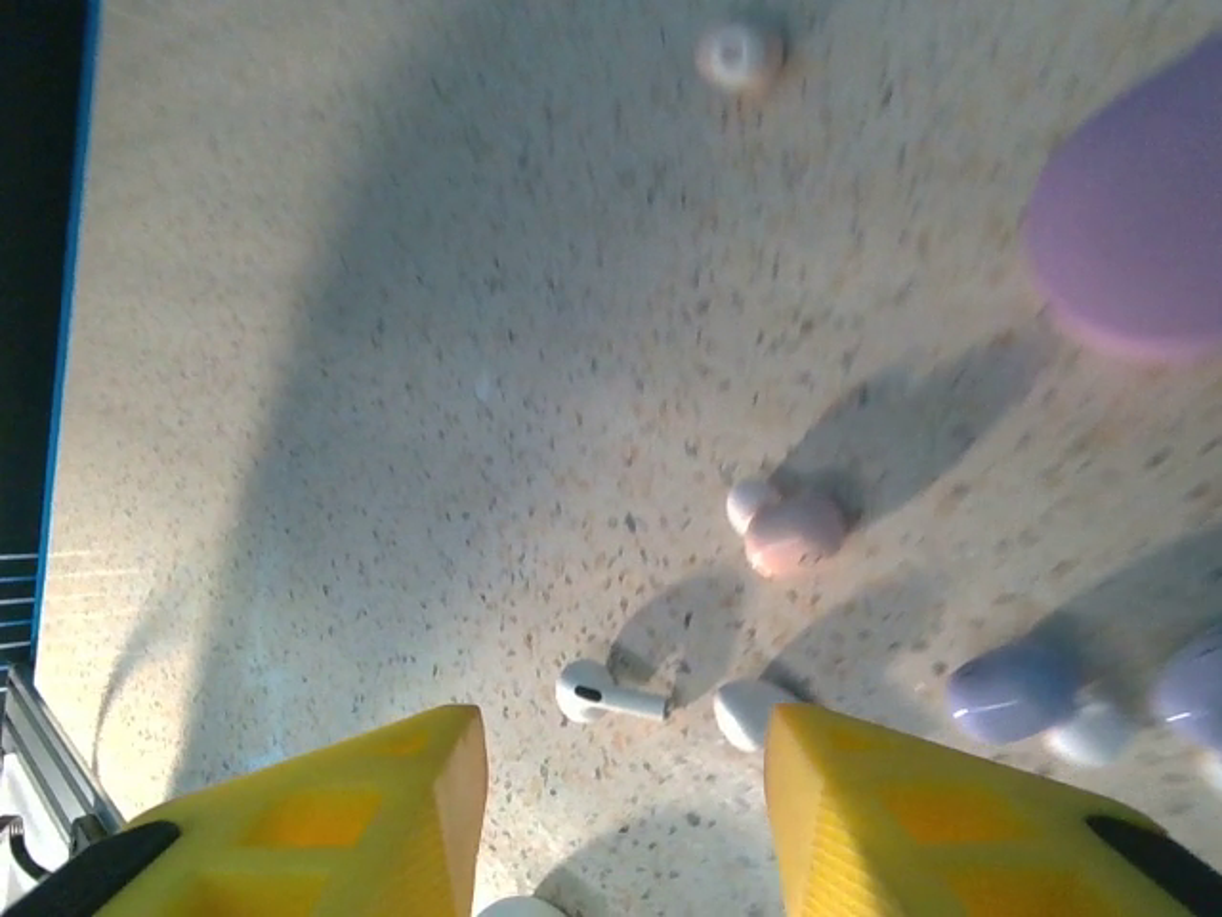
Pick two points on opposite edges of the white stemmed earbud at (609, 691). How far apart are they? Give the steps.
Real span: about 2.4 cm
Endpoints: (556, 691), (646, 691)
Span in the image = 646 - 556 = 90 px
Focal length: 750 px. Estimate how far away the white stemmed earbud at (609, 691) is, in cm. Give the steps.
Distance from the camera = focal length * real span / span in the image = 750 * 2.4 / 90 = 20.0 cm
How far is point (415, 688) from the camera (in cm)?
25.3
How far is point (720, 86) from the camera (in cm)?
18.4
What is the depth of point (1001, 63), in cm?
14.3
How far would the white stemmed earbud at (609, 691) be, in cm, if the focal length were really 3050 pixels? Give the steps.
Distance from the camera = focal length * real span / span in the image = 3050 * 2.4 / 90 = 81.3 cm
